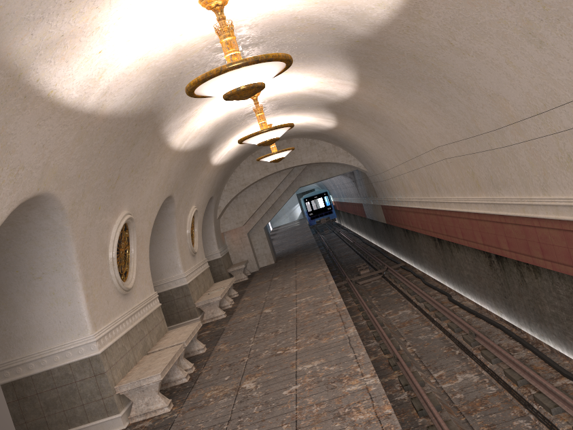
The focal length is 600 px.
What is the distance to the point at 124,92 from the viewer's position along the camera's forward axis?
21.1ft

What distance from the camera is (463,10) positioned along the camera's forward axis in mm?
5288

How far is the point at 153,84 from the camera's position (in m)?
6.92

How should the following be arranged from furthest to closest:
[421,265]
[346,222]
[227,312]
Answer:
[346,222] > [421,265] > [227,312]

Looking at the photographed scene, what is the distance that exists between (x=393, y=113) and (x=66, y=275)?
6.20 m

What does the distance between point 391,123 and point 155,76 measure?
19.2 feet

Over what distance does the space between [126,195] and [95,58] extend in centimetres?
378

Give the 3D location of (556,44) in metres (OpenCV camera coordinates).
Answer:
(2.14, -1.35, 4.77)

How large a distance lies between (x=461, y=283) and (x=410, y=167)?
8.97ft

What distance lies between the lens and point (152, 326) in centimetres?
986

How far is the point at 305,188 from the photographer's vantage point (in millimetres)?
58946

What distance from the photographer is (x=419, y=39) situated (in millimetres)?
6489

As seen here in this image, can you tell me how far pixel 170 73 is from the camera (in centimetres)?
698

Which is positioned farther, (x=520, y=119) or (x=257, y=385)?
(x=257, y=385)

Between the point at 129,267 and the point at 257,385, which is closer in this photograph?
the point at 257,385

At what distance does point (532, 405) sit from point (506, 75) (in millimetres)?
3788

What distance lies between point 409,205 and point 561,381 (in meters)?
8.35

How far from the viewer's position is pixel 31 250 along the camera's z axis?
7.02 metres

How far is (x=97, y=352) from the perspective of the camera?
7.38m

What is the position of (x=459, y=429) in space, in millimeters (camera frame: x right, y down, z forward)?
(1981, 2461, 6858)

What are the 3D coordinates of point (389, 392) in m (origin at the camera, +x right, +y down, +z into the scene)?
(1.49, 2.57, 8.70)

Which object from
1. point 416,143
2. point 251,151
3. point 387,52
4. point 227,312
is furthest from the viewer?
point 251,151
